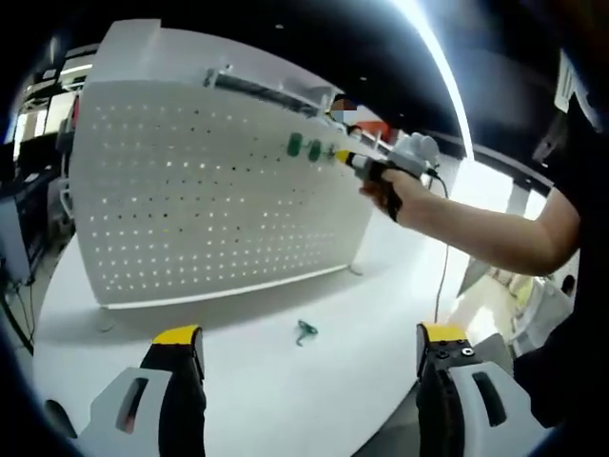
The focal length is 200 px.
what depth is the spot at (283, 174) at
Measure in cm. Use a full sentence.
In this image, the depth of the spot at (283, 174) is roughly 35.3 centimeters.
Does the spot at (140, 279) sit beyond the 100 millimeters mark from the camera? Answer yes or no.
Yes.
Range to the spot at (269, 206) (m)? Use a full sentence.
The spot at (269, 206) is at a depth of 0.365 meters.
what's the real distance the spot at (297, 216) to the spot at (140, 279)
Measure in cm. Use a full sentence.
The straight-line distance between the spot at (297, 216) and the spot at (140, 279) is 33.3 centimeters.
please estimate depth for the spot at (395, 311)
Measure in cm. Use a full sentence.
Measured from the camera, the spot at (395, 311) is 47.8 centimeters away.
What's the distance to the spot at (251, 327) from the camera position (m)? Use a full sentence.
The estimated depth of the spot at (251, 327) from the camera is 0.331 meters.
